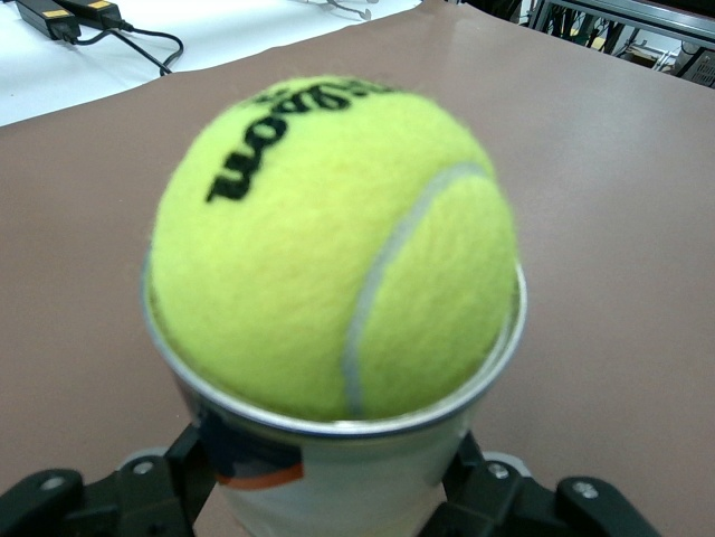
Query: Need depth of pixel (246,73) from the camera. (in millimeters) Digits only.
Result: 606
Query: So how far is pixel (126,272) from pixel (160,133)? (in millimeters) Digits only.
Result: 212
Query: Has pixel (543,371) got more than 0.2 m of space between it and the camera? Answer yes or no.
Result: Yes
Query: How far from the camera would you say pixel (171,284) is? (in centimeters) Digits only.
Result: 6.7
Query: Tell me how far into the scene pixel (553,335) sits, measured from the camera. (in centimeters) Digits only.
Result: 34.5
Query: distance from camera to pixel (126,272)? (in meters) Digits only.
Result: 0.339
